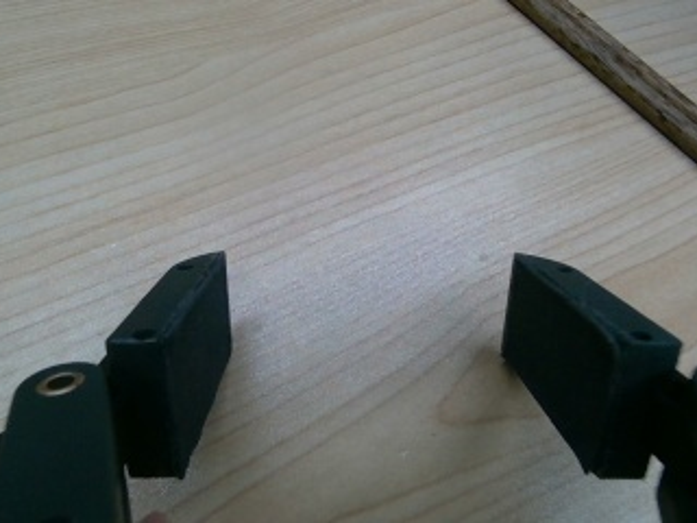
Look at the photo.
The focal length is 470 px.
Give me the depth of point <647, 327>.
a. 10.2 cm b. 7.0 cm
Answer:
b.
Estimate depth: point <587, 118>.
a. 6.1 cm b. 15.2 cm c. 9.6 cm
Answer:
b.
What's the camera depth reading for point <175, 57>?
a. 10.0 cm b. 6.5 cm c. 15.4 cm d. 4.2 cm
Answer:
c.
